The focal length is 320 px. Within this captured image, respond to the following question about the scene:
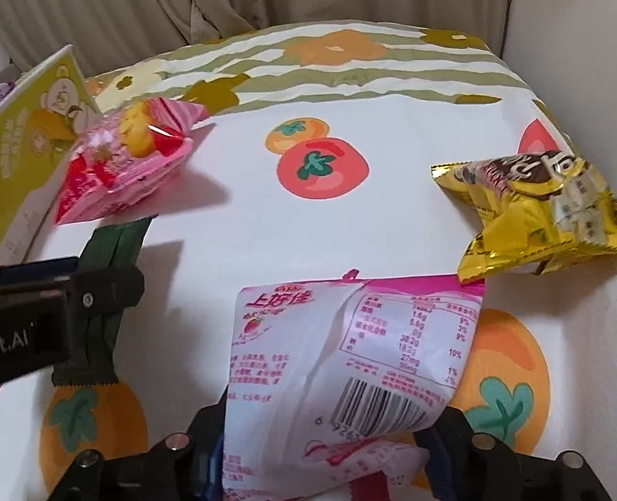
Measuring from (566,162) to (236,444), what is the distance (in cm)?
14.8

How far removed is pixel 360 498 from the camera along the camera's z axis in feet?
0.23

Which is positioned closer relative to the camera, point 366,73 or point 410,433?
point 410,433

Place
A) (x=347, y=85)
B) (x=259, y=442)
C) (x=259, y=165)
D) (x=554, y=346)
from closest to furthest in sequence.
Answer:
(x=259, y=442) < (x=554, y=346) < (x=259, y=165) < (x=347, y=85)

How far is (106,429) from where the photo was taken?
12.3 cm

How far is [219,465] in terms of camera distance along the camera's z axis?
6.7 cm

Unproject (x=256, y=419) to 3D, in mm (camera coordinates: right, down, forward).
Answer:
(-14, 44, 76)

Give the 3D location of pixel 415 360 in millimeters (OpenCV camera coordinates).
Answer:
(31, 31, 85)

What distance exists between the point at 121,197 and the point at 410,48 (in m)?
0.88

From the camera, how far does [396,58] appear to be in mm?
711

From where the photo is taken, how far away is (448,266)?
15.5cm

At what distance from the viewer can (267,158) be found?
0.721 ft

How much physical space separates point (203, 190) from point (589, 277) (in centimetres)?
23.0

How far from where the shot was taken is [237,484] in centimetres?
6.5

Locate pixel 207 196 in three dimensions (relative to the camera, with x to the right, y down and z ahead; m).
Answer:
(-0.067, -0.037, 0.206)

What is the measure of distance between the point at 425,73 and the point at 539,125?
1.896 ft

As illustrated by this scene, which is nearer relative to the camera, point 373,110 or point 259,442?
point 259,442

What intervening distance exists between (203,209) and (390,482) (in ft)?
0.60

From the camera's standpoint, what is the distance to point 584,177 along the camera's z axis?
8.4cm

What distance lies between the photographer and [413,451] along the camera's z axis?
7.1 cm

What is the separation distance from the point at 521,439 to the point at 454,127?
0.22m

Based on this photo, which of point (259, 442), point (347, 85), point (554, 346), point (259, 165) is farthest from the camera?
point (347, 85)

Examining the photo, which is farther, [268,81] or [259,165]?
[268,81]
